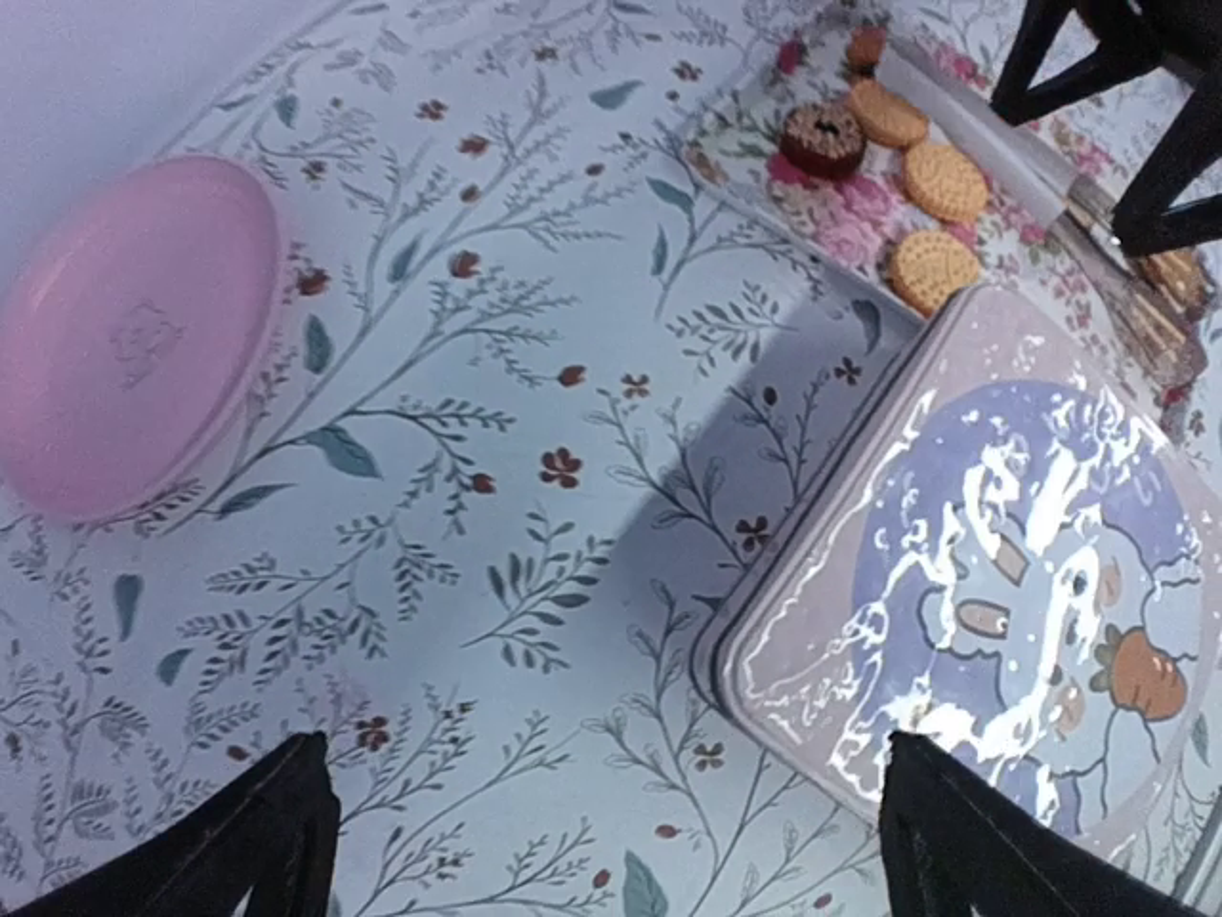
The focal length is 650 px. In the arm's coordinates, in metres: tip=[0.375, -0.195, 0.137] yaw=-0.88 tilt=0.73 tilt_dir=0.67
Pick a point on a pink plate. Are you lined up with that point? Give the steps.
Pink plate: at (138, 314)
Going straight down, the gripper lands at: (602, 698)
Gap right in the image ≈ -0.239 m
Gap up in the image ≈ 0.166 m
Image right, in the arm's axes = (cos(yaw), sin(yaw)) = (cos(-0.88), sin(-0.88)) = (0.637, -0.771)
Image up, in the arm's axes = (-sin(yaw), cos(yaw)) = (0.771, 0.637)
Move = gap right × image right + gap up × image up = -0.239 × (0.637, -0.771) + 0.166 × (0.771, 0.637) = (-0.024, 0.290) m
Goal = tip + move = (0.375, -0.195) + (-0.024, 0.290) = (0.351, 0.095) m
Length of the move = √((-0.024)² + 0.290²) = 0.291 m
Lined up (within 0.02 m)? 0.291 ≥ 0.02, so no
